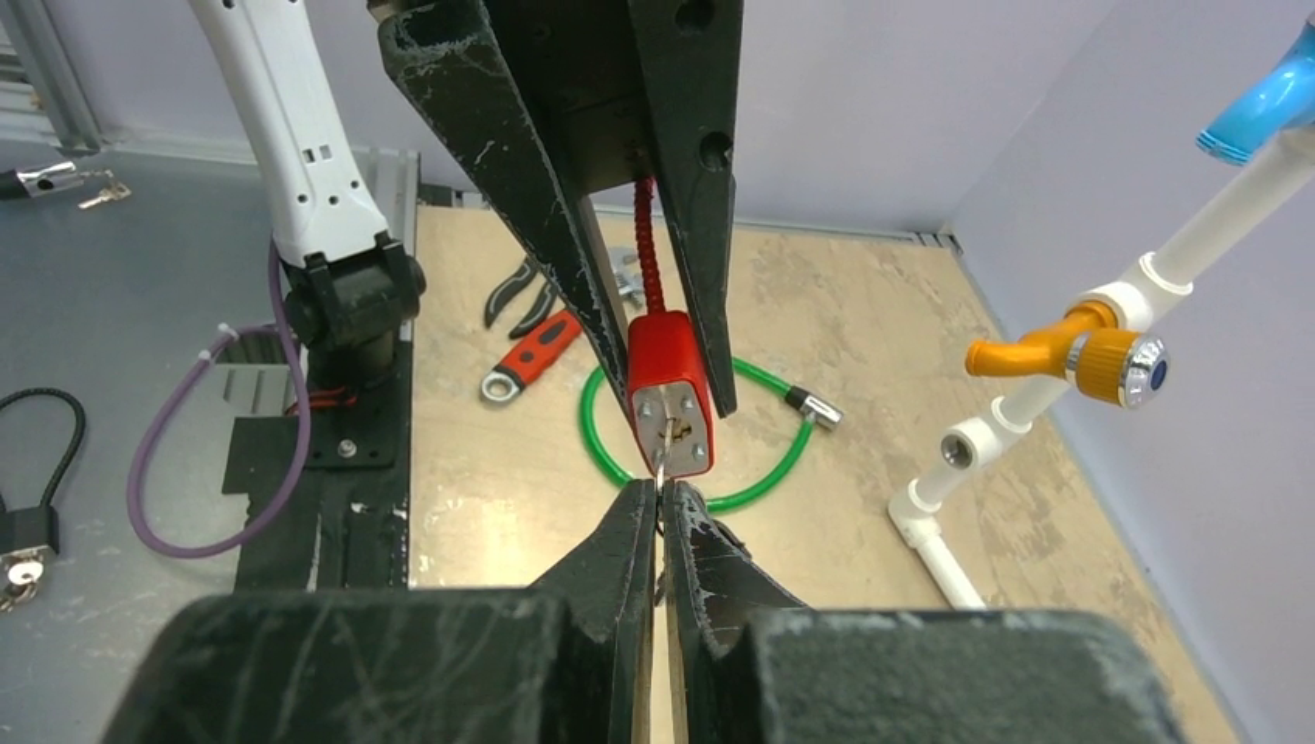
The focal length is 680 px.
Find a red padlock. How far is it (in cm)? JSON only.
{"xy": [669, 375], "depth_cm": 16.0}
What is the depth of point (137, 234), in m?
0.588
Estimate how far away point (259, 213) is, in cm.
64.2
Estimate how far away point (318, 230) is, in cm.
43.0
